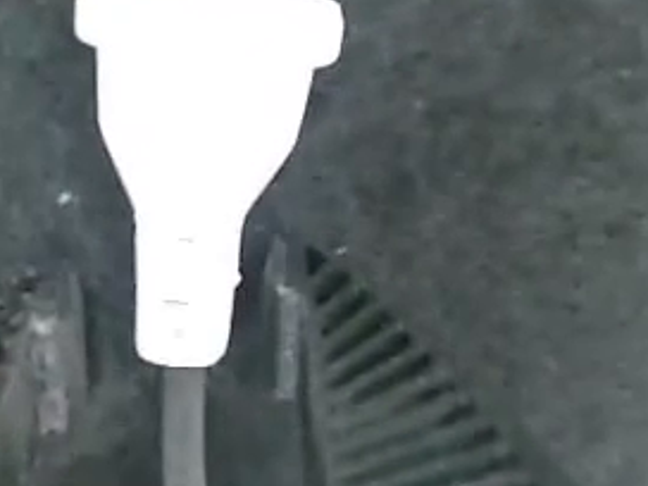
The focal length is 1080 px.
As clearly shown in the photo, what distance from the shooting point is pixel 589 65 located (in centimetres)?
12.6

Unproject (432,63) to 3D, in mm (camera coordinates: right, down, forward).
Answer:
(12, -19, 118)

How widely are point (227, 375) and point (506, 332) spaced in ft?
0.116

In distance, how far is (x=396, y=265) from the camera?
128mm

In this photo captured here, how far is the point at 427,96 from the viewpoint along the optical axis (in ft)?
0.394

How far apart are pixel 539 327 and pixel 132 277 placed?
52mm

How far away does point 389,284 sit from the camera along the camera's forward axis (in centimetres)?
12.8

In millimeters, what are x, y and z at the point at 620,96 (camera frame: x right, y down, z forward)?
(34, -17, 129)

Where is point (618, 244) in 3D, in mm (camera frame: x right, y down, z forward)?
(35, 0, 138)

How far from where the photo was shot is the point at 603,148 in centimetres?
13.2

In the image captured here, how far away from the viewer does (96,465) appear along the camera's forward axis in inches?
4.88

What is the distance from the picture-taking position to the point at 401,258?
12.7cm

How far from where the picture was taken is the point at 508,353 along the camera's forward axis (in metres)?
0.139

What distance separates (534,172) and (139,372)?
51mm

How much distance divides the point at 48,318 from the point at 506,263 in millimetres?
55

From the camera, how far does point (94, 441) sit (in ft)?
0.402

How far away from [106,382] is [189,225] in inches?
1.09
